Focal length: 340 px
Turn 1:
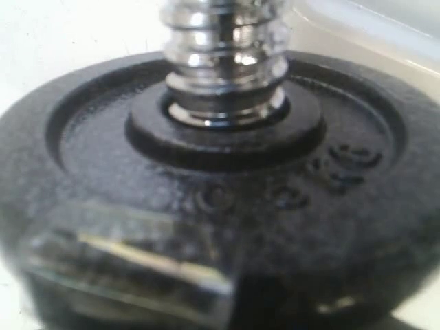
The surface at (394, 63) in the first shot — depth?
about 17.1 cm
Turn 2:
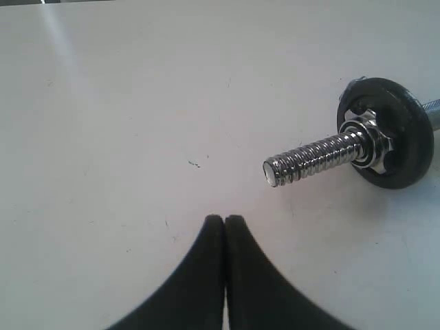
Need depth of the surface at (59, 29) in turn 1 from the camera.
about 17.2 cm
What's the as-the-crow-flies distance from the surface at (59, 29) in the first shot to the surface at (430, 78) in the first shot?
about 18.8 cm
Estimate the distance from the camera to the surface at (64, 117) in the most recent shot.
about 39.5 cm
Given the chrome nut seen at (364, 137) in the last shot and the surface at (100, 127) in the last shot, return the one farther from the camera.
the surface at (100, 127) in the last shot
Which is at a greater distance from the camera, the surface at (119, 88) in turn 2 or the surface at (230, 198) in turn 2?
the surface at (119, 88) in turn 2
